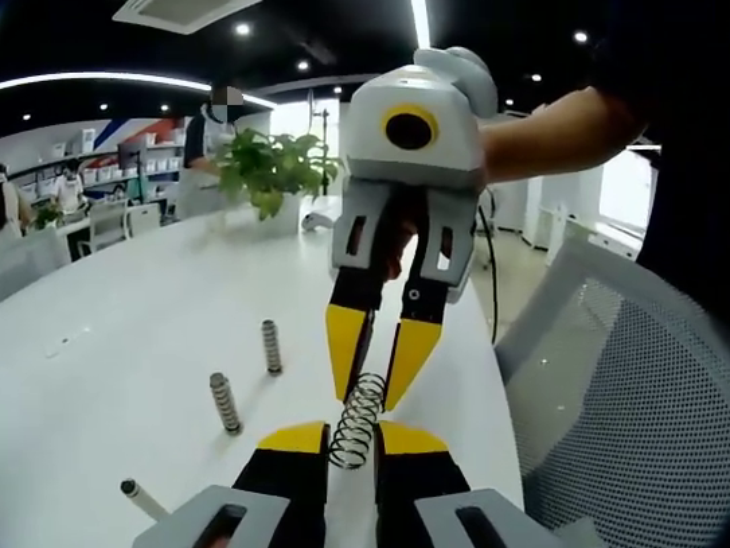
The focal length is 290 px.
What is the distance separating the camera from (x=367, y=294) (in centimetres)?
14.4

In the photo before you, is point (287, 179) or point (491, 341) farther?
point (287, 179)

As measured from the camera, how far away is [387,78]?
118mm

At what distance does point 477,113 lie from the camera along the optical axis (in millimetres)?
130

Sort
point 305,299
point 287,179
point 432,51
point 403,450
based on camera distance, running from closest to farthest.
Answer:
point 403,450, point 432,51, point 305,299, point 287,179

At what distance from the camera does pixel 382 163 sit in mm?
153

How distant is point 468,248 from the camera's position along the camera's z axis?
0.147m

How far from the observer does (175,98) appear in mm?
3544

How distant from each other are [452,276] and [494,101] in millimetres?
104

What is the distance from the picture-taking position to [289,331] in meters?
0.333

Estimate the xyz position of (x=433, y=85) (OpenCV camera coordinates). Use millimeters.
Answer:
(33, -90, 111)

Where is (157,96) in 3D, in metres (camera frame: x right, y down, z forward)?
(-3.527, -3.167, 3.207)

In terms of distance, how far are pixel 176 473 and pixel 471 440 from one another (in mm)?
230

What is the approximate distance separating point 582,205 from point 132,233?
6.096 metres

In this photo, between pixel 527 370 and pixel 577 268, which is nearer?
pixel 577 268

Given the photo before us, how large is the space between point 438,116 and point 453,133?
0.040 feet

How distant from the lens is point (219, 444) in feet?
0.554

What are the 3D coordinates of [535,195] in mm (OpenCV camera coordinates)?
(2935, -1384, 4142)

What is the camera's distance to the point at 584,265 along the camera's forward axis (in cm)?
23.3

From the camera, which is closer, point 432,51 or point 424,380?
point 432,51

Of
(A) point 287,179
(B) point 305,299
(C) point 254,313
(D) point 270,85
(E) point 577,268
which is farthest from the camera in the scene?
(D) point 270,85

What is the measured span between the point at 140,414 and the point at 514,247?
504.7cm

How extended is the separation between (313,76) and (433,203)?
528.0 centimetres
